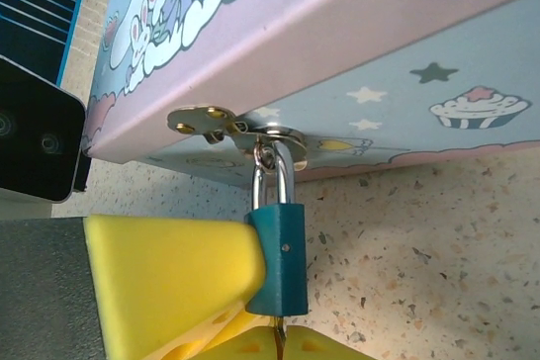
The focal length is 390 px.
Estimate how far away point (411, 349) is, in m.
0.117
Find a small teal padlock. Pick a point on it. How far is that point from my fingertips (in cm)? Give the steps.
Where the fingertips would meet: at (280, 348), depth ≈ 9.3 cm
Small teal padlock: at (278, 223), depth ≈ 8.4 cm
Ahead = object depth - fingertip depth = 8.4 - 9.3 = -0.9 cm
Right of the fingertips ≈ -0.1 cm
Down from the fingertips ≈ -3.1 cm
Distance = sqrt(ahead^2 + right^2 + down^2) = sqrt((-0.9)^2 + (-0.1)^2 + (-3.1)^2) = 3.2 cm
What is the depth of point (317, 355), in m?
0.076
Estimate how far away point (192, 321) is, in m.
0.078
